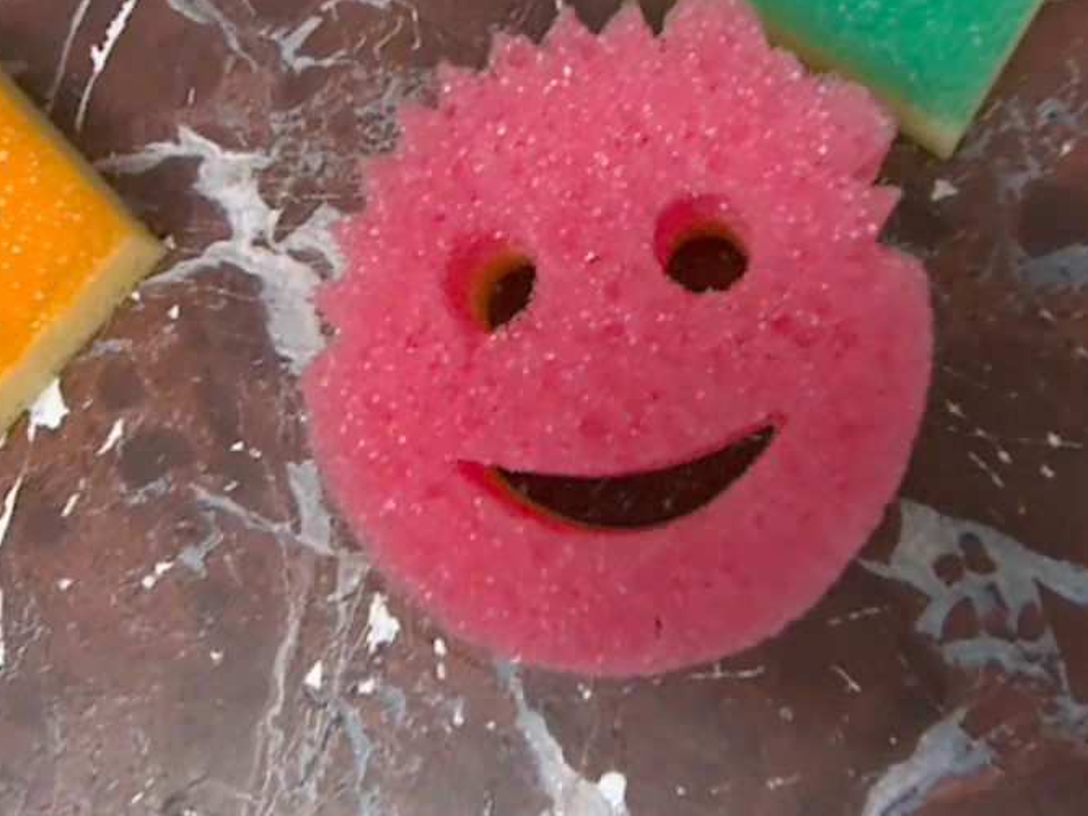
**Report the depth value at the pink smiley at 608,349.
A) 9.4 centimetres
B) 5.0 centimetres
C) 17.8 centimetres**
C

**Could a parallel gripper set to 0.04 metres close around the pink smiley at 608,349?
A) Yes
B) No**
B

